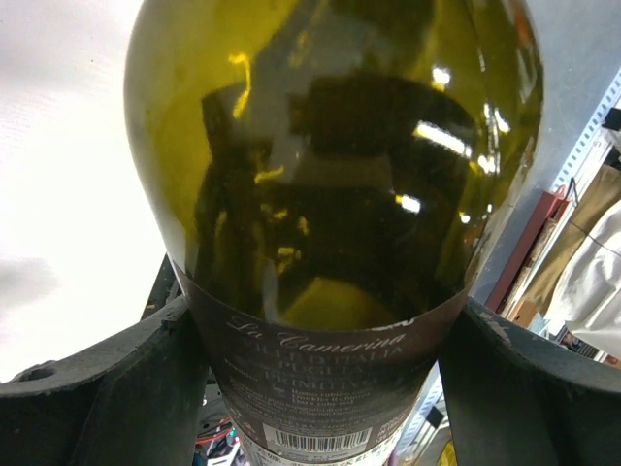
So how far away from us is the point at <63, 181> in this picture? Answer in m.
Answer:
Close to 0.246 m.
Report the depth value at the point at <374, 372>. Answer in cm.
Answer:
The depth is 8.5 cm.
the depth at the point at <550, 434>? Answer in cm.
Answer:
Around 6.4 cm.
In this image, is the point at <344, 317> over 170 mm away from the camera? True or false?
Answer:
false
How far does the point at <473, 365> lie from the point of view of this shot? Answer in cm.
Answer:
That's 9.9 cm.
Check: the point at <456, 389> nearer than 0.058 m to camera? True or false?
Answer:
false
